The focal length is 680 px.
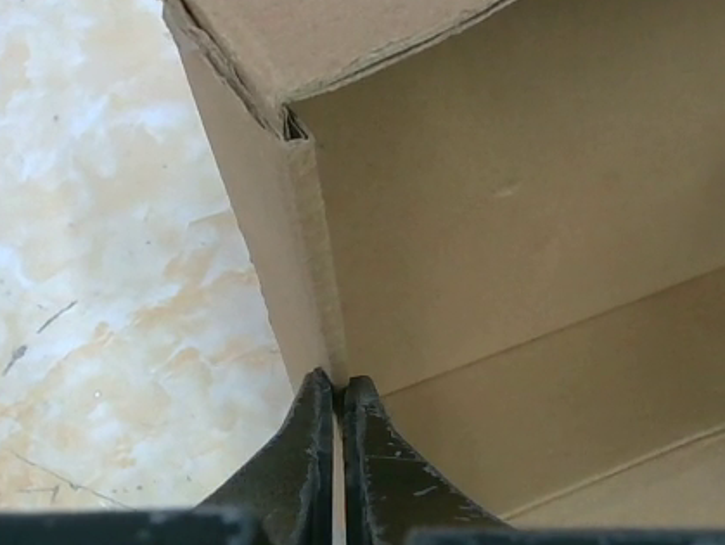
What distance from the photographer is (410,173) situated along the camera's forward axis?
0.635ft

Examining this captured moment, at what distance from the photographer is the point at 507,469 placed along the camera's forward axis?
237 mm

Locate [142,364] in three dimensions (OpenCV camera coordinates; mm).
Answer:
(-88, 37, 266)

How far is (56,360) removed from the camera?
0.26m

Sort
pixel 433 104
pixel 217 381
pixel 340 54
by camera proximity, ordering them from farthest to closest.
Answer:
pixel 217 381
pixel 433 104
pixel 340 54

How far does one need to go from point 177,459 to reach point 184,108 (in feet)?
0.50

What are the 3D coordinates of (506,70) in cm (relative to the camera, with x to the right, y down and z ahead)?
(3.8, -5.4, 18.3)

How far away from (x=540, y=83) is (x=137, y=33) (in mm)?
202

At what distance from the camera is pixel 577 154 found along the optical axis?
0.687 feet

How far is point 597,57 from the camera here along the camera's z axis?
19.0cm

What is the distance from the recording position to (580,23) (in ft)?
0.59

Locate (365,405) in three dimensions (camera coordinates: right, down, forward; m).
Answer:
(0.001, 0.025, 0.124)

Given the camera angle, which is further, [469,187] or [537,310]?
[537,310]

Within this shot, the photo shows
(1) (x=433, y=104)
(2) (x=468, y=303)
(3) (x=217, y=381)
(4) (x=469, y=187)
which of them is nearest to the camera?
(1) (x=433, y=104)

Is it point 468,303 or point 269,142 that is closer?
point 269,142

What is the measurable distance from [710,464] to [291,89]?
0.696 feet

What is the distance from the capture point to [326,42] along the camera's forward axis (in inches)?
4.49

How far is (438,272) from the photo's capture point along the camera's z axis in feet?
0.72

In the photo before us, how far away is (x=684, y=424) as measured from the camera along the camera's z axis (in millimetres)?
243

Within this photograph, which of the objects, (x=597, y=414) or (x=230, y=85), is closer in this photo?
(x=230, y=85)

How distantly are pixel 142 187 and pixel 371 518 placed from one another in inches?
9.51

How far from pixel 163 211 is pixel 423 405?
135 millimetres

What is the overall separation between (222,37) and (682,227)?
0.20m
